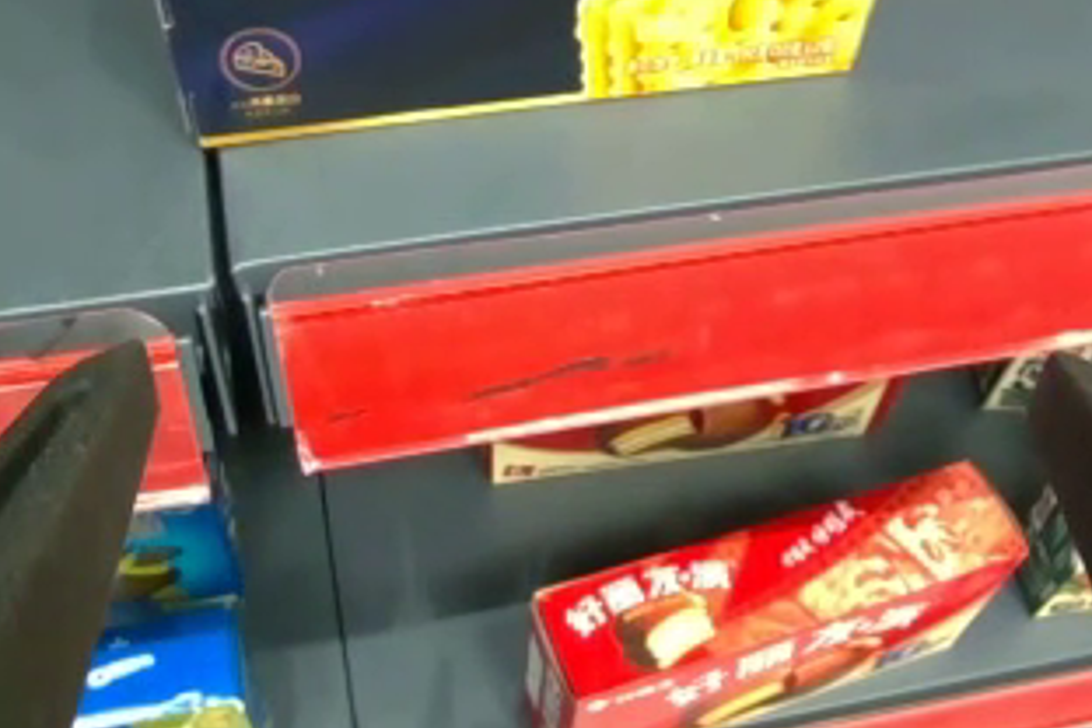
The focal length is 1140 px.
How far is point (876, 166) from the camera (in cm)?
23.8
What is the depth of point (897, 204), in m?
0.237
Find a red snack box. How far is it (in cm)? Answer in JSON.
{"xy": [761, 614], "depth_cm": 48.3}
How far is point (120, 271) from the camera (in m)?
0.215
